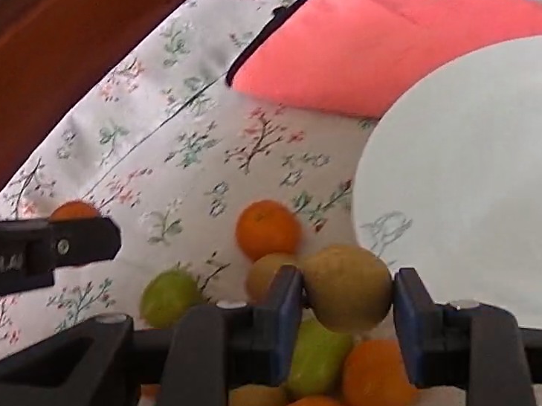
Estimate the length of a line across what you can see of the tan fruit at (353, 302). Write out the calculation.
Actual size ~ 2.3 cm
Opposite edges: (339, 245), (361, 333)
Apparent size = sqrt((361 - 339)**2 + (333 - 245)**2) = 91 px
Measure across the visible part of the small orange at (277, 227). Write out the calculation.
Actual size ~ 3.3 cm
Opposite edges: (235, 235), (300, 223)
Apparent size = sqrt((300 - 235)**2 + (235 - 223)**2) = 66 px
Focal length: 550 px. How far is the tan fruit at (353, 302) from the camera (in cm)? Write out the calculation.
Depth = focal length * actual size / apparent size = 550 * 2.3 / 91 = 13.9 cm
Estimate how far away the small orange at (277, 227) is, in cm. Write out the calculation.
Depth = focal length * actual size / apparent size = 550 * 3.3 / 66 = 27.5 cm
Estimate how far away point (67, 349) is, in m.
0.077
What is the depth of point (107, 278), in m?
0.303
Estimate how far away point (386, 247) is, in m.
0.246
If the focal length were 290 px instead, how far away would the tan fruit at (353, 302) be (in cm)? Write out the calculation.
Depth = focal length * actual size / apparent size = 290 * 2.3 / 91 = 7.3 cm
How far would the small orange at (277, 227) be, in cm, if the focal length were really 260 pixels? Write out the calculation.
Depth = focal length * actual size / apparent size = 260 * 3.3 / 66 = 13.0 cm
